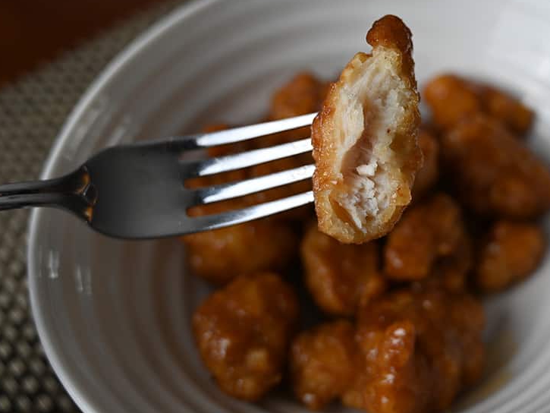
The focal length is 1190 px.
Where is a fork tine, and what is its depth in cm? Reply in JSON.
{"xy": [249, 213], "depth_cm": 26.5}
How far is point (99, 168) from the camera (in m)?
0.262
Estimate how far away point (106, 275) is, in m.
0.278
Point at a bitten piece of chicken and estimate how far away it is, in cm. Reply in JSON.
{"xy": [369, 139], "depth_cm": 23.7}
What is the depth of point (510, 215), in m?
0.312
